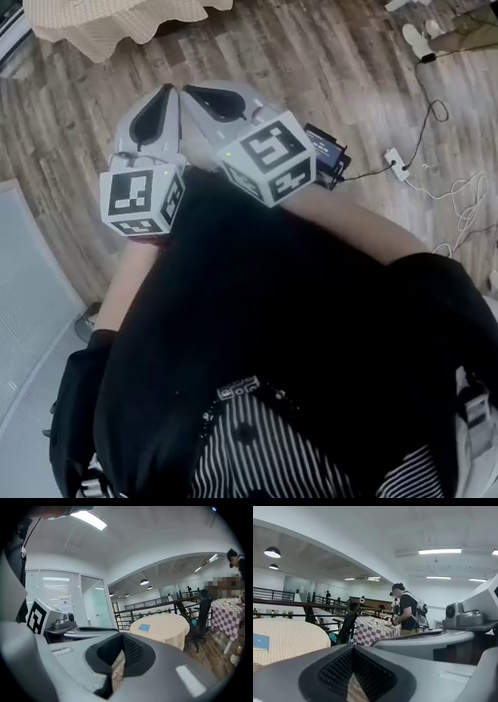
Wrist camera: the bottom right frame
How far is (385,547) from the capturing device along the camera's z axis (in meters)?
3.913

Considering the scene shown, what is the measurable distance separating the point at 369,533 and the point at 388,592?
4837mm

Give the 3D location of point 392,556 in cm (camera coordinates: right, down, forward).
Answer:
(87.6, -229.5, 446.4)

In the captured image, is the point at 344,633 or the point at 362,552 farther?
the point at 362,552

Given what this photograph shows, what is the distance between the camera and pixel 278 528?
81.6 centimetres

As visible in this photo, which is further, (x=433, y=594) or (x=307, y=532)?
(x=433, y=594)

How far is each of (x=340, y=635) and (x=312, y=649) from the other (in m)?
0.761

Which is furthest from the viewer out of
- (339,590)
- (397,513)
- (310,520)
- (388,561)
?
(339,590)

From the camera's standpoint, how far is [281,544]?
320.3cm

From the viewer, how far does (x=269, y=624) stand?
0.693 metres

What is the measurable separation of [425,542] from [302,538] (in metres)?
4.326

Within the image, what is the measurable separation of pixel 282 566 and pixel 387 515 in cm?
674.2

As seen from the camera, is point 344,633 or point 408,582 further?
point 408,582

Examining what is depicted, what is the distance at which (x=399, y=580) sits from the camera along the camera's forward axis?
548.3cm

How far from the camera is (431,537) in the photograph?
3.110 metres

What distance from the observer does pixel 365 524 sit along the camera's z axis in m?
2.623

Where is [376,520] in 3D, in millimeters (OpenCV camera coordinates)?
(153, -2709, 2591)

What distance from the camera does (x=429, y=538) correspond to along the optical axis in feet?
10.519

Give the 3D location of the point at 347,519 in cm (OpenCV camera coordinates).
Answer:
(-66.1, -233.1, 203.4)

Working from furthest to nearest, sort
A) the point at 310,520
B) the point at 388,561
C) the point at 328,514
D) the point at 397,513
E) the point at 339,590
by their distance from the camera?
the point at 339,590 → the point at 388,561 → the point at 397,513 → the point at 328,514 → the point at 310,520

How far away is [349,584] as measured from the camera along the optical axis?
7.762 meters

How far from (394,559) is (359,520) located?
8.780 ft

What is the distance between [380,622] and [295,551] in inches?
259.53
